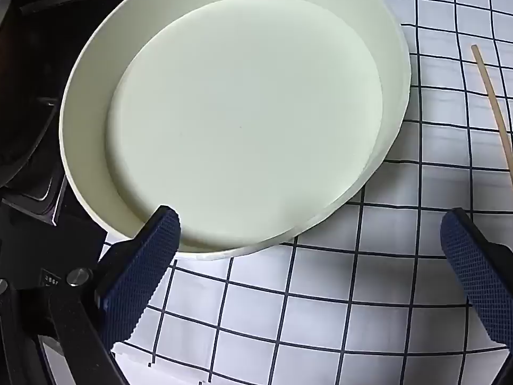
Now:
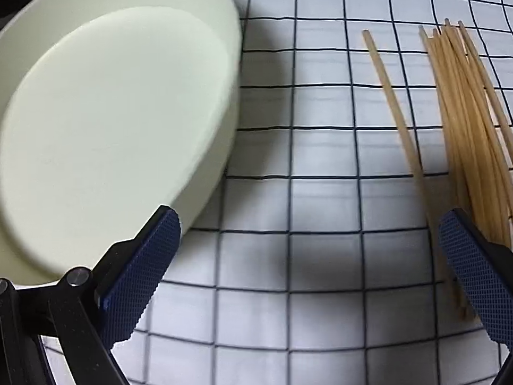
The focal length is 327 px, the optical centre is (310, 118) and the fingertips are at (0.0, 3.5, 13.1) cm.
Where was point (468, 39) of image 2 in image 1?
out of view
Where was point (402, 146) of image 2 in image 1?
[502, 146]
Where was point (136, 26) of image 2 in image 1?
[273, 13]
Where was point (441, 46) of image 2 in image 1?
out of view
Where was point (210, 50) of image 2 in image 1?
[351, 49]
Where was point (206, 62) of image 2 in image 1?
[347, 60]
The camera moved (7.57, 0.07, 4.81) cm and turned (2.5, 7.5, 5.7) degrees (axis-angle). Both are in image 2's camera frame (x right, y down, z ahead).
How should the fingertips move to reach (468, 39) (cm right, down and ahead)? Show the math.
In image 1: out of view, so can't triangulate
Estimated depth: about 29.2 cm
Right of the camera: about 15.7 cm
Down from the camera: about -7.9 cm
Offset = (right, down, depth) - fingertips = (15.7, -7.9, 29.2) - (0.0, 3.5, 13.1) = (15.7, -11.4, 16.1) cm
Between the fingers? no
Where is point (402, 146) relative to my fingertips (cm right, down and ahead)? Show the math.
In image 1: (502, 146)
Lens distortion: too large to triangulate
Estimated depth: about 23.8 cm
Right of the camera: about 6.9 cm
Down from the camera: about 2.1 cm
Offset = (right, down, depth) - fingertips = (6.9, 2.1, 23.8) - (0.0, 3.5, 13.1) = (6.9, -1.4, 10.7) cm
Between the fingers? no
